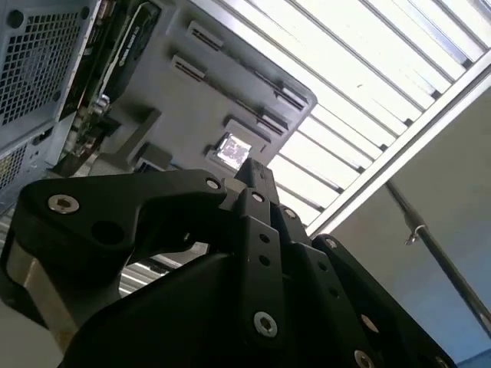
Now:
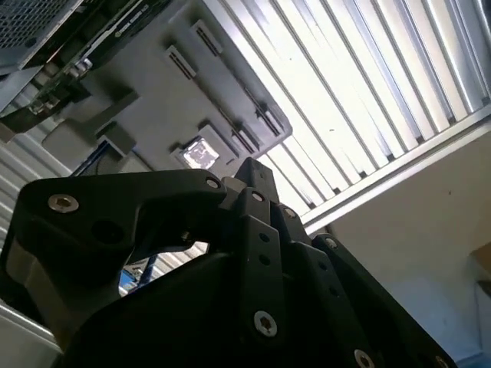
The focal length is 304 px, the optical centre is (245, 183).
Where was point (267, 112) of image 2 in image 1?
[284, 89]
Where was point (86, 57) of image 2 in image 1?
[102, 93]
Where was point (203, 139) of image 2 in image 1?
[232, 135]
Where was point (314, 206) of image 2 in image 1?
[363, 170]
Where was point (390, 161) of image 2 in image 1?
[435, 99]
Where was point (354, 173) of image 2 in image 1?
[398, 124]
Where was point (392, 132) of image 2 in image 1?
[429, 67]
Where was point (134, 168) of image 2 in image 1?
hidden
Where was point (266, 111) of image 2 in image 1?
[283, 88]
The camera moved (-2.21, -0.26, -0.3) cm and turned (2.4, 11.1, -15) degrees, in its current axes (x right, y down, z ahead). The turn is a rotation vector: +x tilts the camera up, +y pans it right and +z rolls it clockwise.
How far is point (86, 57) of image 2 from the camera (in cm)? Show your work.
Match in image 1: (102, 93)
Lens distortion: small
Without the rotation = (102, 93) rotated by (-2.4, -11.1, 15) degrees = (56, 52)
Shift in x = 56 − 86 = -30 px
Pixels from centre = 56 − 245 = -189 px
Depth = (focal length × move right − pixels from centre × move ahead) ÷ shift = (304 × (-2.21) − (-189) × (-0.3)) ÷ (-30) = (-671.84 − 56.7) ÷ (-30) = -728.54 ÷ (-30) = 24.3 cm
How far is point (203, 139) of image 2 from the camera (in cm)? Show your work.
Match in image 1: (232, 135)
Lens distortion: small
Without the rotation = (232, 135) rotated by (-2.4, -11.1, 15) degrees = (184, 137)
Shift in x = 184 − 203 = -19 px
Pixels from centre = 184 − 245 = -61 px
Depth = (focal length × move right − pixels from centre × move ahead) ÷ shift = (304 × (-2.21) − (-61) × (-0.3)) ÷ (-19) = (-671.84 − 18.3) ÷ (-19) = -690.14 ÷ (-19) = 36.3 cm
